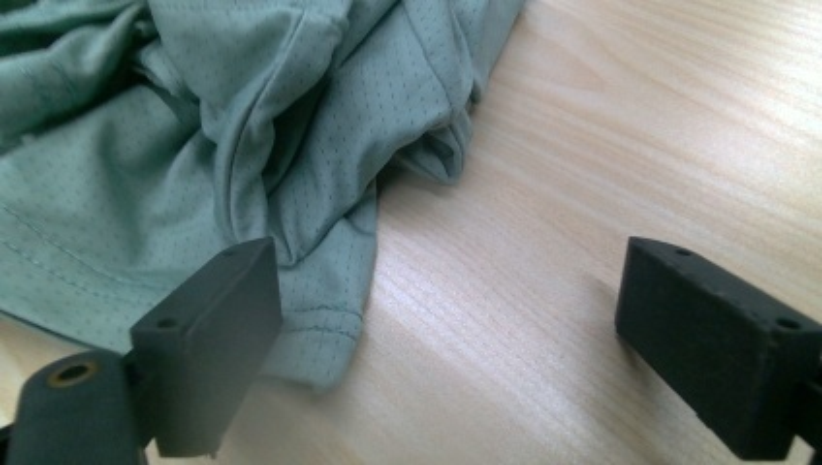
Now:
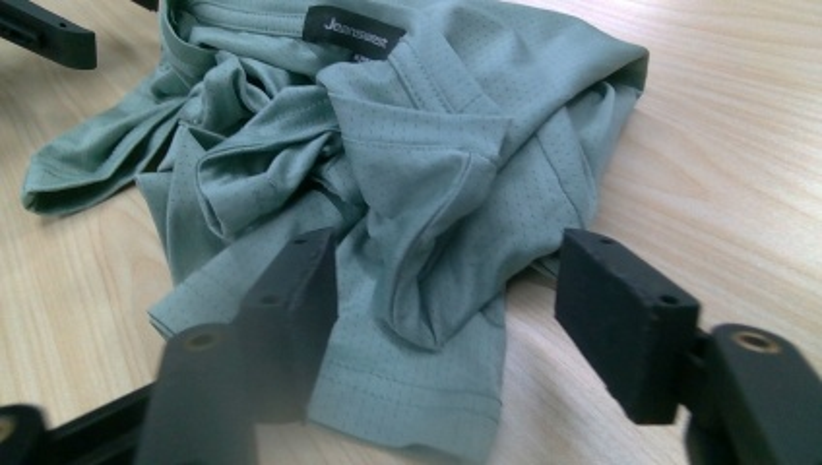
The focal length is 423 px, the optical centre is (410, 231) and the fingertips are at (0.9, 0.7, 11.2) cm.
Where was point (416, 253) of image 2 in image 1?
[250, 146]
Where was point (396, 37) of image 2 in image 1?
out of view
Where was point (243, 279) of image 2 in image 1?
[29, 194]
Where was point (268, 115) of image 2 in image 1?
out of view
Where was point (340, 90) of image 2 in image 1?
out of view
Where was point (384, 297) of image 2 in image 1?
[218, 204]
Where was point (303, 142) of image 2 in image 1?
[109, 18]
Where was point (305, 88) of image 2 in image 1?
out of view
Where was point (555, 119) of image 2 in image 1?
out of view
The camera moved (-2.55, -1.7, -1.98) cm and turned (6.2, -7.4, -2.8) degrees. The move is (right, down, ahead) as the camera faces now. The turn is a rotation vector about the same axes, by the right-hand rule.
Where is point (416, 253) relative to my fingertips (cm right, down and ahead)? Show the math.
In image 1: (250, 146)
Lens distortion: small
With the camera's turn undone = (250, 146) rotated by (-6.2, 7.4, 2.8) degrees = (315, 189)
Shift in x = 315 - 416 = -101 px
Pixels from centre = 315 - 410 = -95 px
Depth = (focal length · move right - pixels from centre · move ahead) / shift = (423 · (-2.55) - (-95) · (-1.98)) / (-101) = (-1078.65 - 188.1) / (-101) = -1266.75 / (-101) = 12.5 cm
Right of the camera = (x - centre x) · depth / focal length = (416 - 410) · 12.5 / 423 = 0.2 cm
Down from the camera = (y - centre y) · depth / focal length = (253 - 231) · 12.5 / 423 = 0.7 cm
From the fingertips = (right, down, depth) - fingertips = (0.2, 0.7, 12.5) - (0.9, 0.7, 11.2) = (-0.7, 0.0, 1.3) cm
Between the fingers? maybe
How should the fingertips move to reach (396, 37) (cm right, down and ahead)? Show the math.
In image 1: out of view, so can't triangulate
Estimated depth ≈ 16.0 cm
Right of the camera = (x - centre x) · depth / focal length = (396 - 410) · 16.0 / 423 = -0.5 cm
Down from the camera = (y - centre y) · depth / focal length = (37 - 231) · 16.0 / 423 = -7.3 cm
From the fingertips = (right, down, depth) - fingertips = (-0.5, -7.3, 16.0) - (0.9, 0.7, 11.2) = (-1.4, -8.0, 4.8) cm
Between the fingers? no
